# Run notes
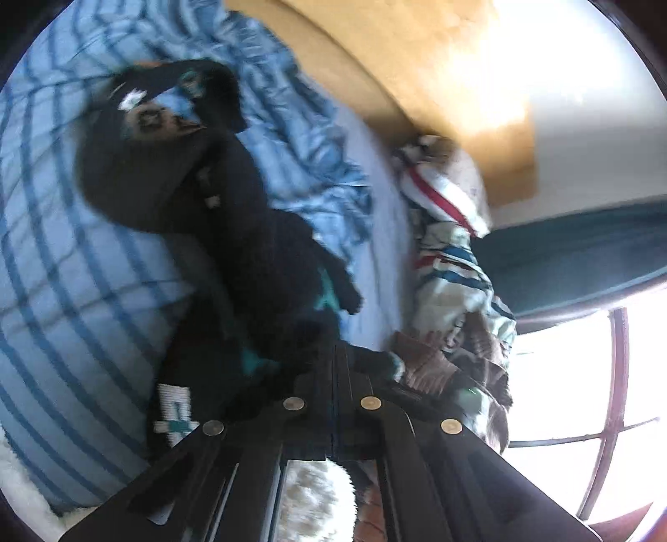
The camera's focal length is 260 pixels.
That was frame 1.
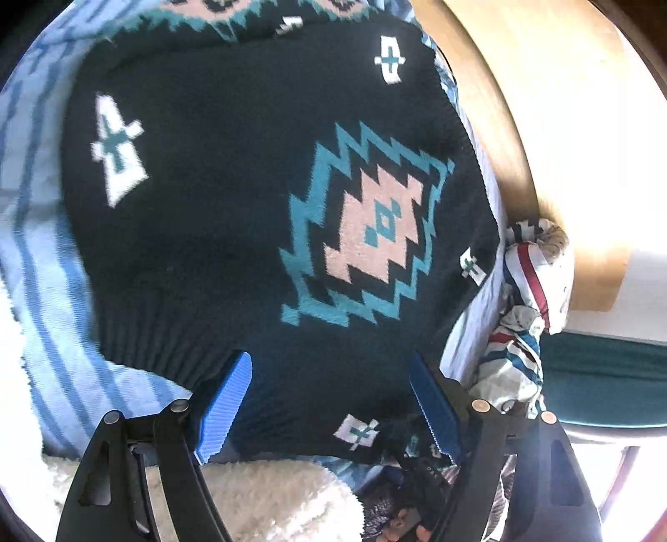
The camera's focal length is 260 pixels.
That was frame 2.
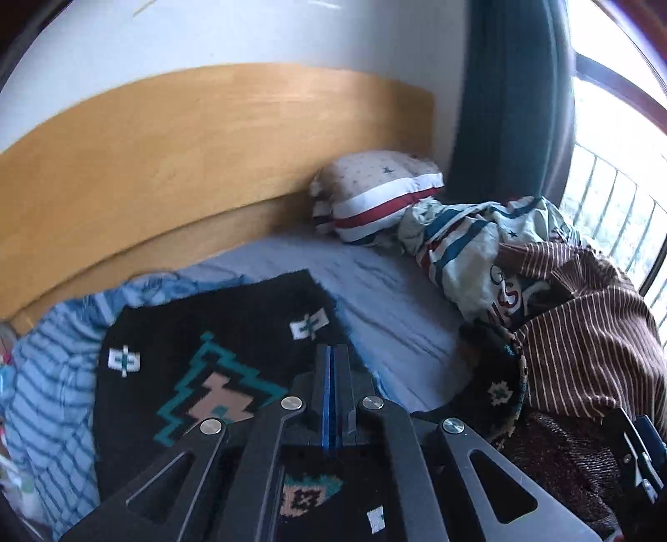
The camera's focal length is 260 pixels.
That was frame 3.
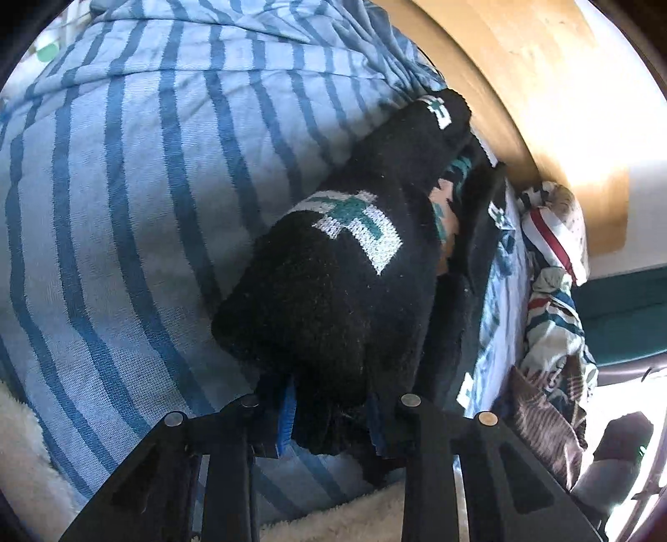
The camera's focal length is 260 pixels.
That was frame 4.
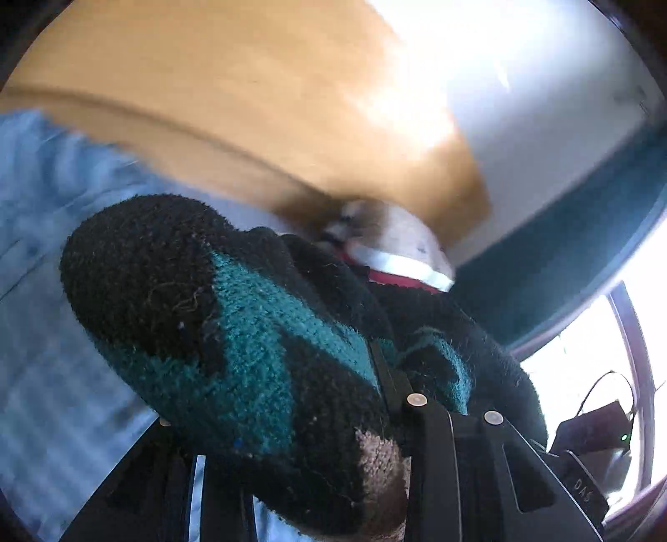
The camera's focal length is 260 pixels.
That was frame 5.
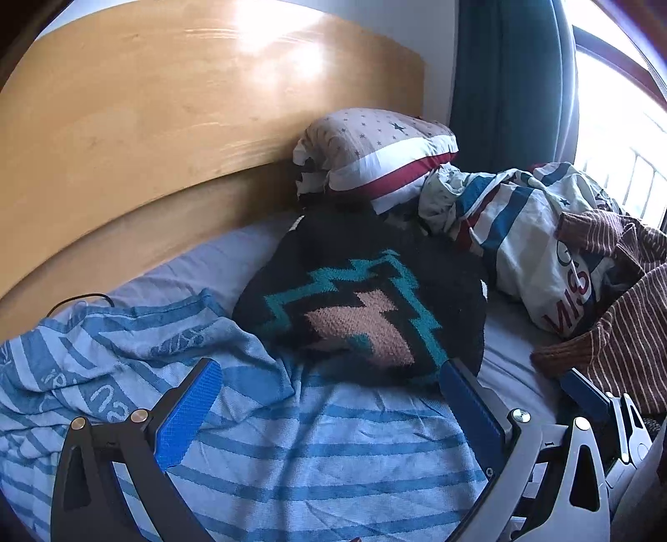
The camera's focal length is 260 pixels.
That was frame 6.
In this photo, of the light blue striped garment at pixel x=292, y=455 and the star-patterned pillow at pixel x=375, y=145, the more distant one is the star-patterned pillow.
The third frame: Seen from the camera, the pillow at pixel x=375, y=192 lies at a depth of 59 cm.
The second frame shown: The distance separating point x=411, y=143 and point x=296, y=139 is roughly 17 cm.
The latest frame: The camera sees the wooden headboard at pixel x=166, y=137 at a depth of 32 cm.
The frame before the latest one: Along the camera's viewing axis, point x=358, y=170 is 52 cm out.
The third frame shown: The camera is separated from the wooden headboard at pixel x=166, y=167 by 41 cm.
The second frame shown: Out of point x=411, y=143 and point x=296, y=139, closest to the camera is point x=296, y=139.
